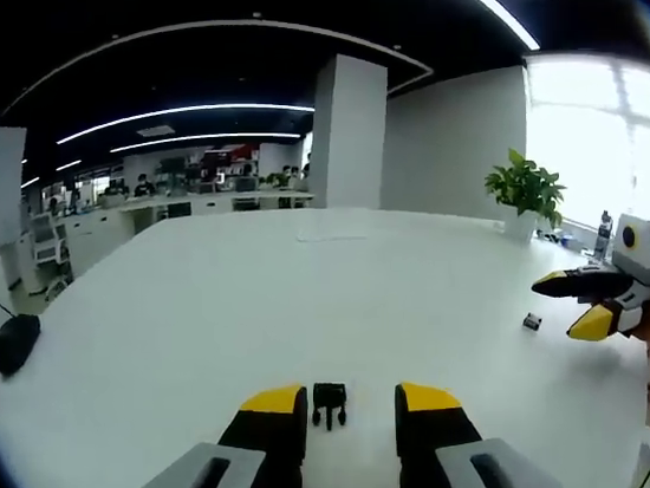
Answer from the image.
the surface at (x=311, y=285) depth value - 288 millimeters
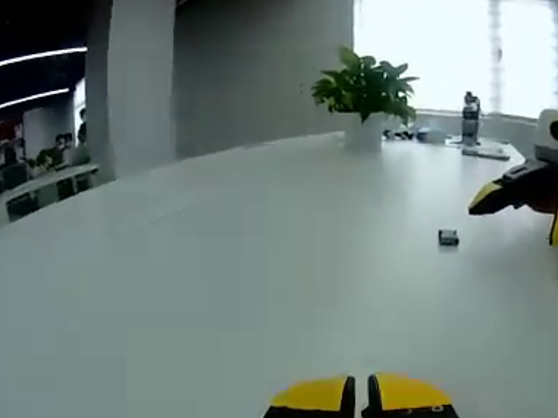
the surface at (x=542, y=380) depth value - 100 millimeters
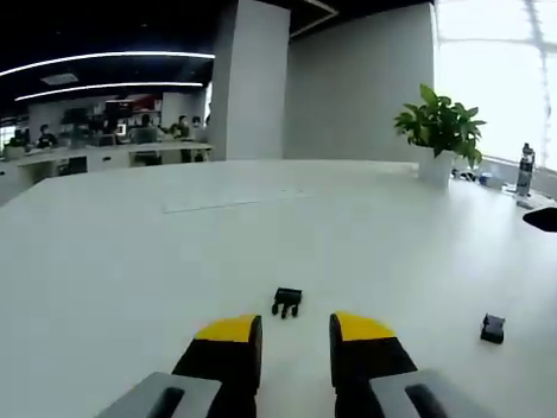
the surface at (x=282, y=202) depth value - 435 millimeters
